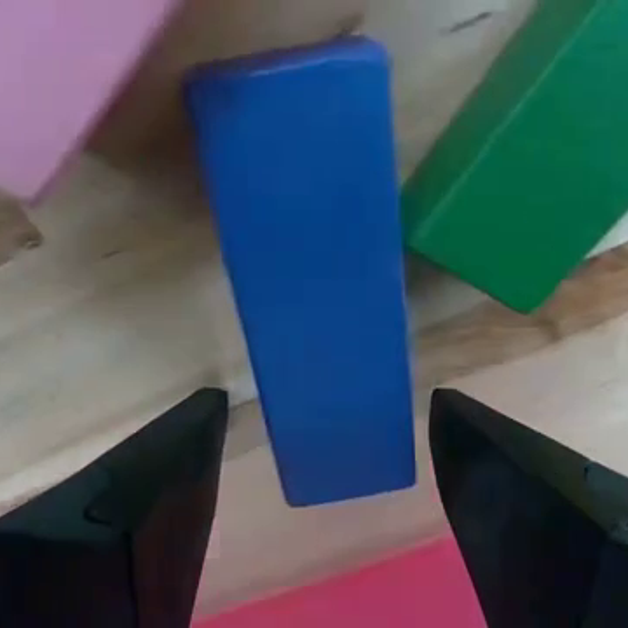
Prompt: If the blue block @ column 313, row 262 drifted to the right in the image and the green block @ column 592, row 129 didn't move, would the two get closer horizontally?
a: no b: yes
Response: b: yes

Prompt: If the green block @ column 592, row 129 and the blue block @ column 313, row 262 are sorted by x with reverse=False, which ends up last, the green block @ column 592, row 129 or the blue block @ column 313, row 262?
a: the green block b: the blue block
Response: a: the green block

Prompt: If the photo is revealed on screen with an upward wipe, which of the green block @ column 592, row 129 or the blue block @ column 313, row 262 shows up first?
a: the green block b: the blue block
Response: b: the blue block

Prompt: Which side of the photo, top or bottom, should a crop start from so that the blue block @ column 313, row 262 disappears before the green block @ column 592, row 129?
a: bottom b: top
Response: a: bottom

